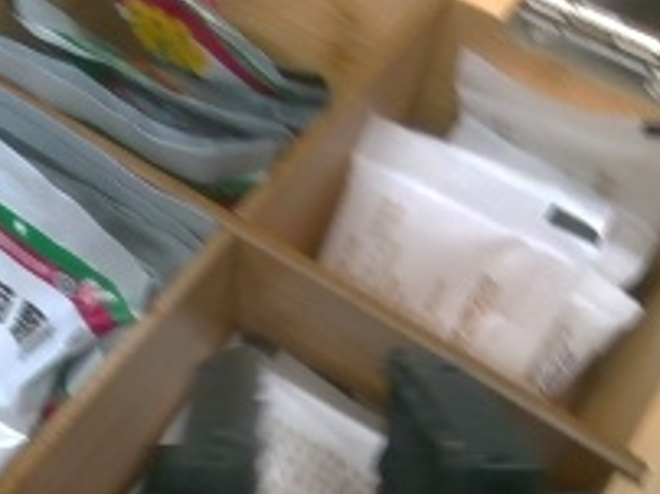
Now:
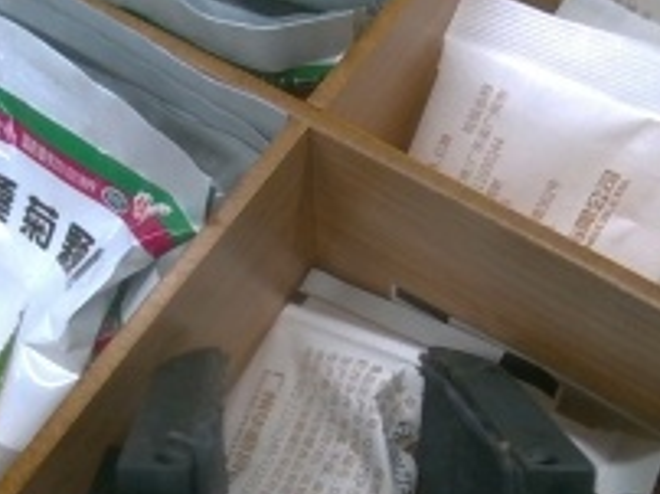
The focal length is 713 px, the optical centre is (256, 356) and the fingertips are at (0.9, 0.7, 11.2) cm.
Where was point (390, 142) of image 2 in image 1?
[301, 249]
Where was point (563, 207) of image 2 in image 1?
[449, 303]
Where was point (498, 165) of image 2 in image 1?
[396, 265]
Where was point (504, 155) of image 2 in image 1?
[401, 257]
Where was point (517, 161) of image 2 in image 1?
[412, 263]
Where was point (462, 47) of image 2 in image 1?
[368, 166]
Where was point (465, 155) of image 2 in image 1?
[370, 255]
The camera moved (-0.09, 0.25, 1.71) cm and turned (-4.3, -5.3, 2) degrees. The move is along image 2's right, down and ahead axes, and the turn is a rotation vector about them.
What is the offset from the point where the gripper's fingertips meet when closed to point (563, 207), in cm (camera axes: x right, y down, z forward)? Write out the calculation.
In image 1: (449, 303)
Lens distortion: small
Corrected for the turn = (449, 303) rotated by (4.3, 5.3, -2) degrees = (521, 238)
Parallax in x = 521 - 563 = -42 px
Pixels from centre = 521 - 256 = 265 px
Depth = (focal length · move right - pixels from centre · move ahead) / parallax = (713 · (-0.09) - 265 · 1.71) / (-42) = (-64.17 - 453.15) / (-42) = -517.32 / (-42) = 12.3 cm
Right of the camera = (x - centre x) · depth / focal length = (563 - 256) · 12.3 / 713 = 5.3 cm
Down from the camera = (y - centre y) · depth / focal length = (207 - 356) · 12.3 / 713 = -2.6 cm
Offset = (right, down, depth) - fingertips = (5.3, -2.6, 12.3) - (0.9, 0.7, 11.2) = (4.4, -3.3, 1.1) cm
Would the fingertips close on that exact spot? no
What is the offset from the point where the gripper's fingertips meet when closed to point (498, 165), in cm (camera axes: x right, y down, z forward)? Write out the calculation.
In image 1: (396, 265)
Lens distortion: small
Corrected for the turn = (396, 265) rotated by (4.3, 5.3, -2) degrees = (464, 201)
Parallax in y = 201 - 165 = 36 px
Pixels from centre = 201 - 356 = -155 px
Depth = (focal length · move down - pixels from centre · move ahead) / parallax = (713 · 0.25 - (-155) · 1.71) / 36 = (178.25 - (-265.05)) / 36 = 443.3 / 36 = 12.3 cm
Right of the camera = (x - centre x) · depth / focal length = (498 - 256) · 12.3 / 713 = 4.2 cm
Down from the camera = (y - centre y) · depth / focal length = (165 - 356) · 12.3 / 713 = -3.3 cm
Offset = (right, down, depth) - fingertips = (4.2, -3.3, 12.3) - (0.9, 0.7, 11.2) = (3.3, -4.0, 1.1) cm
Would the fingertips close on that exact spot? no
